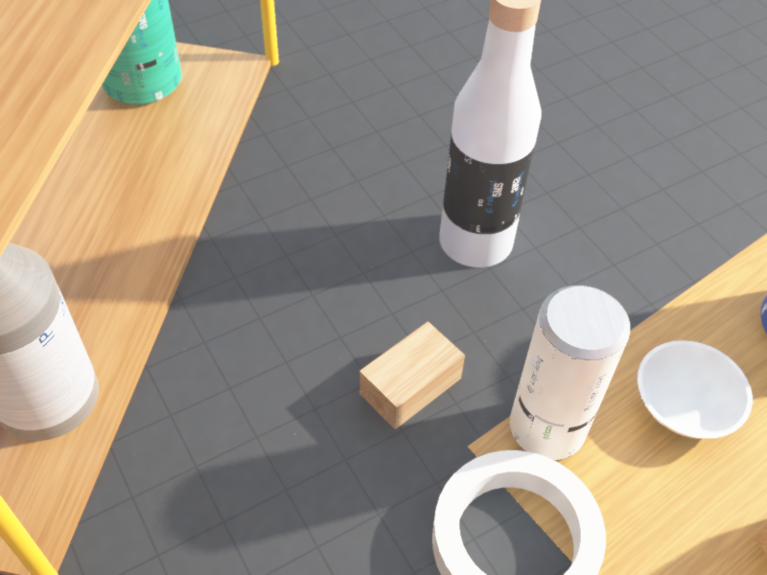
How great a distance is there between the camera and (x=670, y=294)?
709 millimetres

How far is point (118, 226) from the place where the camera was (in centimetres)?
72.8

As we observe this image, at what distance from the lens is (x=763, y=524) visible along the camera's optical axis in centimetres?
59.4

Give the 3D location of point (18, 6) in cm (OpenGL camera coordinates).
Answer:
(-21.7, 16.8, -54.0)

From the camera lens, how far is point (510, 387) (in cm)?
65.3

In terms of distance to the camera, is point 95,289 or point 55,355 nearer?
point 55,355

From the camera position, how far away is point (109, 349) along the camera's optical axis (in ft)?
2.154

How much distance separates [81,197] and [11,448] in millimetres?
229

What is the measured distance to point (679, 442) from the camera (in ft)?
2.066

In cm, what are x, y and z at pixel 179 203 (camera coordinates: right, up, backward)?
(-16.7, 6.9, -74.4)

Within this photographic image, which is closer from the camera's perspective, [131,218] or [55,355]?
[55,355]

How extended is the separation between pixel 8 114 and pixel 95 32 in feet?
0.258

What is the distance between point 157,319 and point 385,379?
182 mm

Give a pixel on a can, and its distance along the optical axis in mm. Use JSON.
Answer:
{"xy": [568, 370], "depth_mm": 527}

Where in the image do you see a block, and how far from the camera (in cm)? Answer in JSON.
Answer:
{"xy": [411, 375], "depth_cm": 62.1}

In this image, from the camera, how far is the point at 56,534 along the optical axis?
572 mm

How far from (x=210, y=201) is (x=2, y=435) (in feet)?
0.807

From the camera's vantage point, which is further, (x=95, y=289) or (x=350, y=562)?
(x=95, y=289)

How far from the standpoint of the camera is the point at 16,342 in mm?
526
